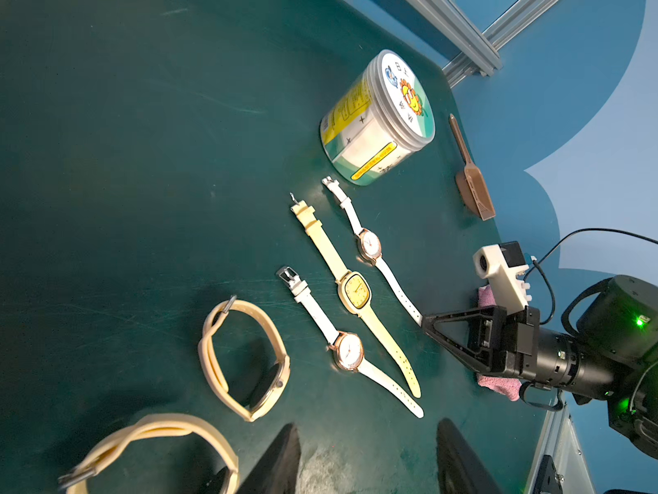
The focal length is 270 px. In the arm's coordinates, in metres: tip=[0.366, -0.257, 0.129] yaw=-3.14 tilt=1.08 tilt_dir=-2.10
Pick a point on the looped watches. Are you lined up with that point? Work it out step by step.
Looped watches: at (253, 359)
Spot straight below the gripper: (256, 412)
Offset right in the image: about 0.003 m
Offset up in the image: about 0.029 m
Image right, in the arm's axes = (cos(yaw), sin(yaw)) = (cos(-3.14), sin(-3.14)) = (-1.000, -0.002)
Image up, in the arm's axes = (-sin(yaw), cos(yaw)) = (0.002, -1.000)
Move = offset right * image right + offset up * image up = 0.003 * (-1.000, -0.002) + 0.029 * (0.002, -1.000) = (-0.003, -0.029) m
Target = tip + move = (0.366, -0.257) + (-0.003, -0.029) = (0.363, -0.286) m
Length of the move = sqrt((-0.003)^2 + (-0.029)^2) = 0.029 m
Lined up (within 0.02 m)? 0.029 >= 0.02, so no
